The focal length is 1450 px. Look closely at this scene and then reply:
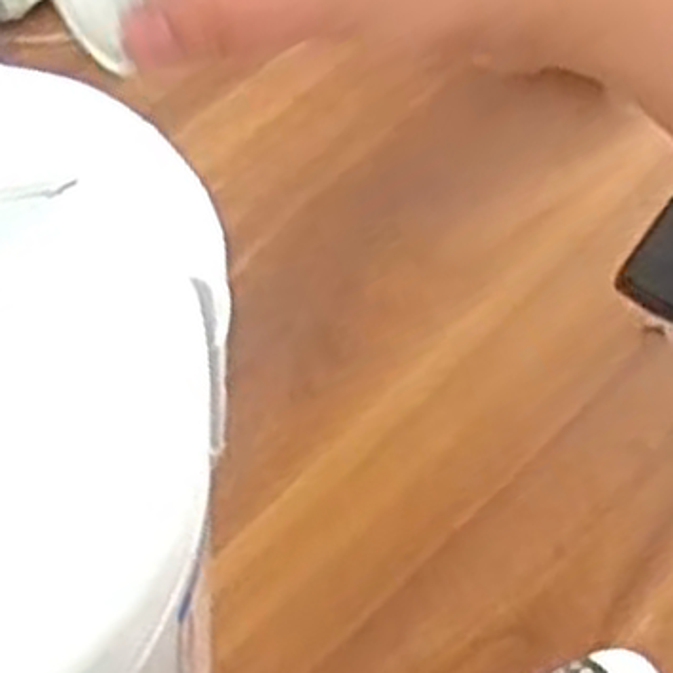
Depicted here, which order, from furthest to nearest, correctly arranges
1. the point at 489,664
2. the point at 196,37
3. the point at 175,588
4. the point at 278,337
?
the point at 278,337, the point at 489,664, the point at 196,37, the point at 175,588

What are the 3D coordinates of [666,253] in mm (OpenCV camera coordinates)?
(90, -23, 397)

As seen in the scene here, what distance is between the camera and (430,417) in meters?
0.531

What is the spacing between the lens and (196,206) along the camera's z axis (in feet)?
1.069

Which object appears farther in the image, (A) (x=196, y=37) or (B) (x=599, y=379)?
(B) (x=599, y=379)

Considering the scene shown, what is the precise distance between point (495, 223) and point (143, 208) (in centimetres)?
29.4

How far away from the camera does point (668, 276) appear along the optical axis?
1.303 feet

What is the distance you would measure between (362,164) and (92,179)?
0.959 ft

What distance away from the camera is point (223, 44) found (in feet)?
1.321

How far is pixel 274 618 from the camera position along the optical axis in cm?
47.3

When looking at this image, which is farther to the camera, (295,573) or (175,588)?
(295,573)

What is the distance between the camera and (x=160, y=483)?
30.0 centimetres

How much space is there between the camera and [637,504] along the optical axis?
51.2 centimetres

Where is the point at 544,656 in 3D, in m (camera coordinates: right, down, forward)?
(0.068, 0.104, 0.470)

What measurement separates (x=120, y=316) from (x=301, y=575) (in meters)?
0.203

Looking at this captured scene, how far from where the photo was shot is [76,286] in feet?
0.976

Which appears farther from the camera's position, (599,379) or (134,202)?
(599,379)

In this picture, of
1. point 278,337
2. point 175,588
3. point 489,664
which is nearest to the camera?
point 175,588

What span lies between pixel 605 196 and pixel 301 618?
227mm

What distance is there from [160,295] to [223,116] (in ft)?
1.002

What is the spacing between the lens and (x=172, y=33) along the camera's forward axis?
1.319 ft

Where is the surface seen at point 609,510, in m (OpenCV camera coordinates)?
(0.097, 0.062, 0.511)

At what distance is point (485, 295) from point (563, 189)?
0.064 meters
